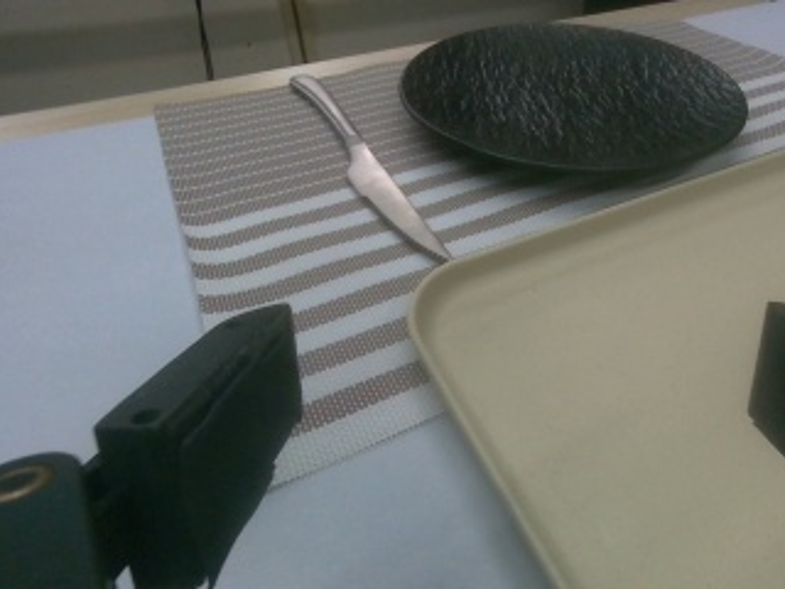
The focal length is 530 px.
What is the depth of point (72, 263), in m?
0.228
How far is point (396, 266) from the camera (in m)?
0.234
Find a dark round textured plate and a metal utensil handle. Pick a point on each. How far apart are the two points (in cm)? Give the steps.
Dark round textured plate: at (570, 96), depth ≈ 34.0 cm
Metal utensil handle: at (310, 87), depth ≈ 36.1 cm
Gap in the image plane ≈ 17.4 cm
Depth gap = 36.1 − 34.0 = 2.1 cm
Straight-line distance = √(gap in the image plane² + depth gap²) = √(17.4² + 2.1²) = 17.5 cm
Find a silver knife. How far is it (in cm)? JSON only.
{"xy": [371, 177], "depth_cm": 27.8}
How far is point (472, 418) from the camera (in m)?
0.176
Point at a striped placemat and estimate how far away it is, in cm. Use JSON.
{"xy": [290, 244], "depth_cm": 24.3}
